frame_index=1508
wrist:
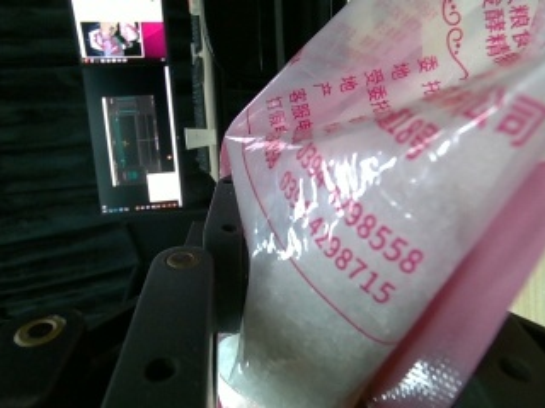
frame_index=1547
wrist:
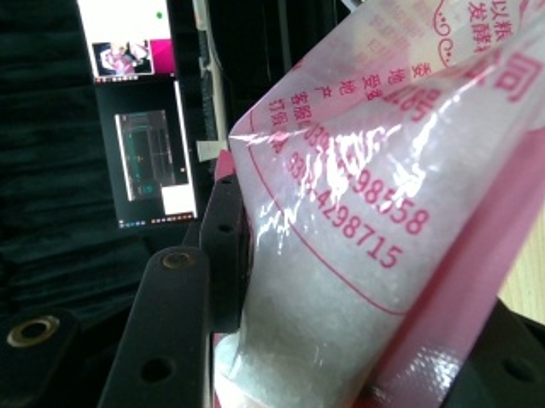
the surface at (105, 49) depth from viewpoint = 203.8 cm
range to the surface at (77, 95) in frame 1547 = 238.4 cm
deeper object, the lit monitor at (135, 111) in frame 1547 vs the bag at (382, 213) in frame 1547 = The lit monitor
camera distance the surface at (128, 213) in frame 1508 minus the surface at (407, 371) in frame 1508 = 207.7 cm
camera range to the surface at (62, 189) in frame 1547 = 247.0 cm
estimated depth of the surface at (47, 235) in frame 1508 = 248.1 cm
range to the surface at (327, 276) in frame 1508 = 6.8 cm
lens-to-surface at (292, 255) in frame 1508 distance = 7.3 cm
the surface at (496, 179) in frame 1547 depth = 5.4 cm
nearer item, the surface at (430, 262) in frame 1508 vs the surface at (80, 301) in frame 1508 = The surface at (430, 262) in frame 1508
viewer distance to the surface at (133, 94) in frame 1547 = 206.3 cm
